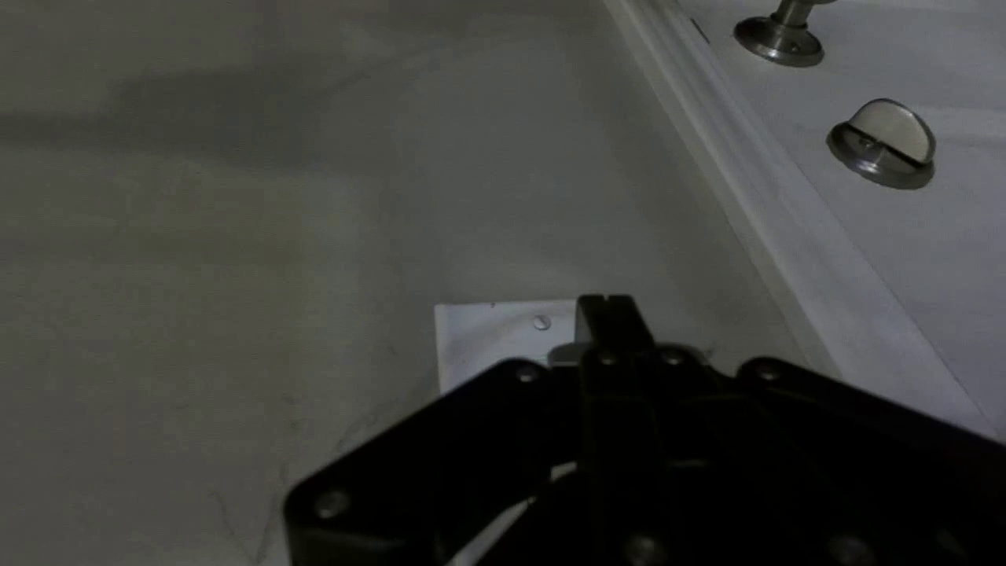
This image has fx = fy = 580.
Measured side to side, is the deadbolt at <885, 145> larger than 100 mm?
No.
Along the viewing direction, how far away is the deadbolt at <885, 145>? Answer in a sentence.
Along the camera's viewing axis, the deadbolt at <885, 145> is 34.7 cm out.
